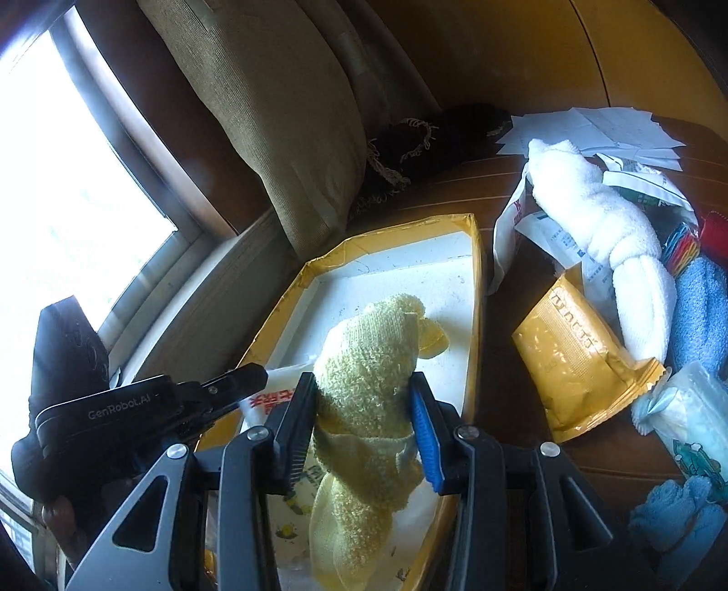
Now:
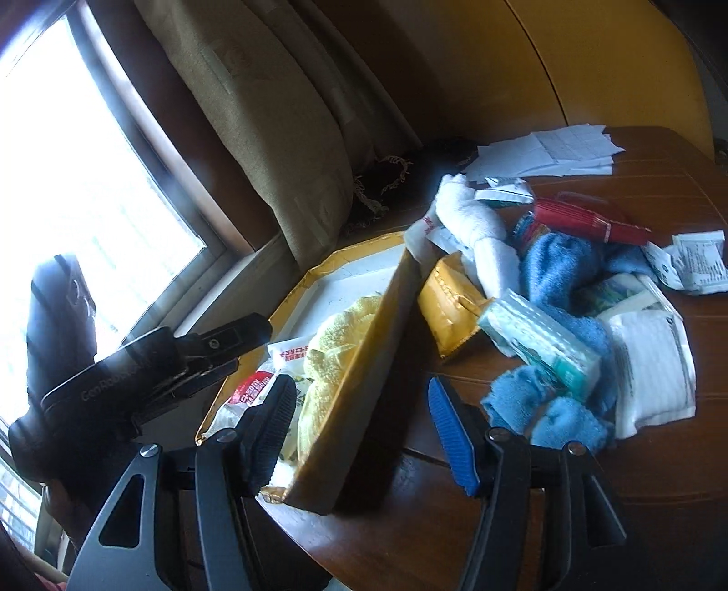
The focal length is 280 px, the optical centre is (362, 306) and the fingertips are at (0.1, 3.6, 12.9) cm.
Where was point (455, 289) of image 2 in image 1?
[594, 335]
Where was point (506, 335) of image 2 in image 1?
[688, 436]
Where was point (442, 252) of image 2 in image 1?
[543, 257]
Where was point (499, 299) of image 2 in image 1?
[685, 376]
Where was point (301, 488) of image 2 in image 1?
out of view
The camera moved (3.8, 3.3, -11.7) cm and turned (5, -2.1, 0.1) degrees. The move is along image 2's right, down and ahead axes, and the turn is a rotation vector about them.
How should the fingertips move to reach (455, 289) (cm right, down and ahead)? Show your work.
Same point in image 1: (594, 335)
Lens distortion: too large to triangulate
Depth: about 20.2 cm
Right of the camera: about 6.9 cm
Down from the camera: about -1.3 cm
Offset = (right, down, depth) - fingertips = (6.9, -1.3, 20.2) - (0.1, 3.6, 12.9) = (6.8, -4.9, 7.3) cm
Between the fingers? no
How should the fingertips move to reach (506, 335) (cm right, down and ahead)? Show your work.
Same point in image 1: (688, 436)
Lens distortion: too large to triangulate
Depth: about 14.6 cm
Right of the camera: about 8.3 cm
Down from the camera: about 1.7 cm
Offset = (right, down, depth) - fingertips = (8.3, 1.7, 14.6) - (0.1, 3.6, 12.9) = (8.2, -1.9, 1.7) cm
Between the fingers? no
